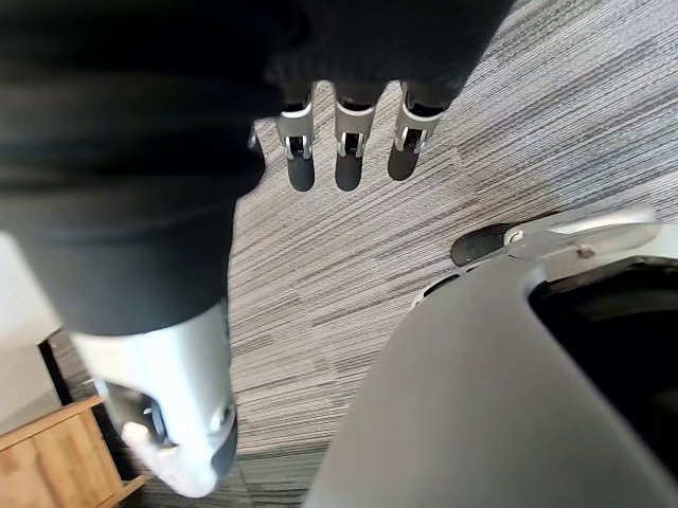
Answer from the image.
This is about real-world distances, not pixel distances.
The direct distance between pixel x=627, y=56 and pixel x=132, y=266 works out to 60.2 cm.
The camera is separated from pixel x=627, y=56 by 39.8 cm.
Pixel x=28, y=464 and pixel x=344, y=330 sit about 98.3 cm from each other.
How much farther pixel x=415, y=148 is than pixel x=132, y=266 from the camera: 10.5 cm.
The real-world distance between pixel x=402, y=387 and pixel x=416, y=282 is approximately 49.4 cm.
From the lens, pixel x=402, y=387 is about 7.3 cm away.
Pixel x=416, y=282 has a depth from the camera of 54.9 cm.
